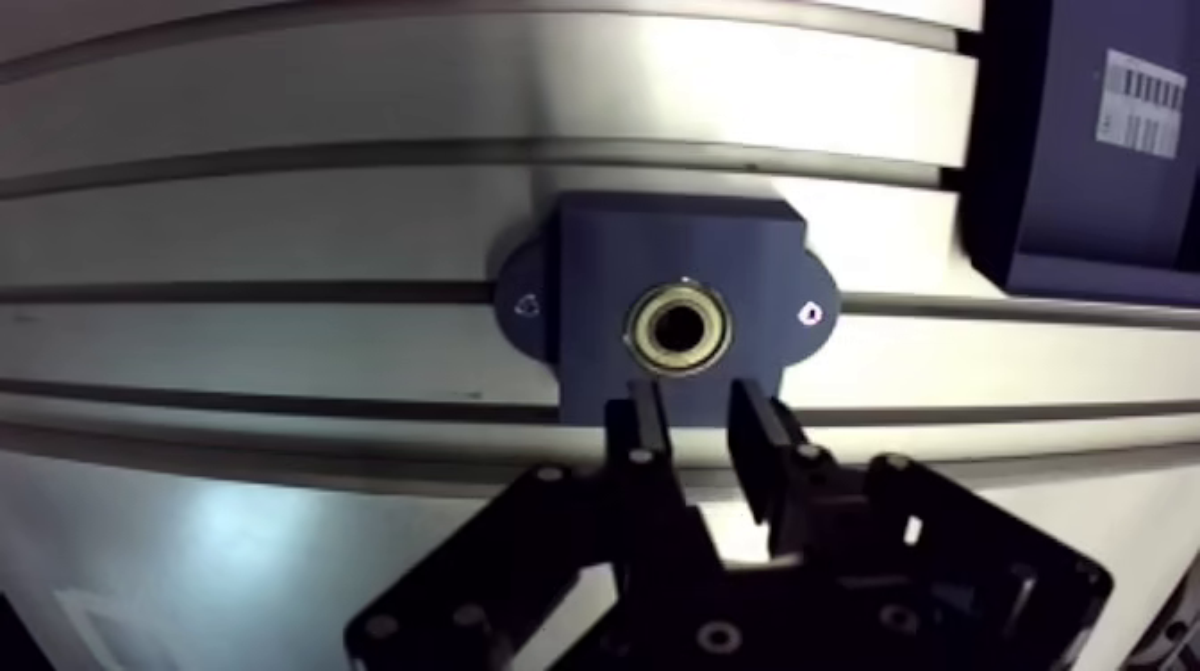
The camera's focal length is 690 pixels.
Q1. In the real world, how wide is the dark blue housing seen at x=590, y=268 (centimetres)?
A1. Looks like 6.6 cm.

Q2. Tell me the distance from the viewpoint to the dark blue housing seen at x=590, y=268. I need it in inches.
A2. It's 8.1 in away.

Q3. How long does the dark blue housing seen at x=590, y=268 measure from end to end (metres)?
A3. It's 0.119 m long.

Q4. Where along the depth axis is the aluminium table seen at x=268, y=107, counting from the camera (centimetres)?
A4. Depth: 20.4 cm.

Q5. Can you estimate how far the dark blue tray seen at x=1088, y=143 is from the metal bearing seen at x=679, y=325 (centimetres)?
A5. 17.5 cm

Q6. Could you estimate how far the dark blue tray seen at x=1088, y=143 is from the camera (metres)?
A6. About 0.195 m.

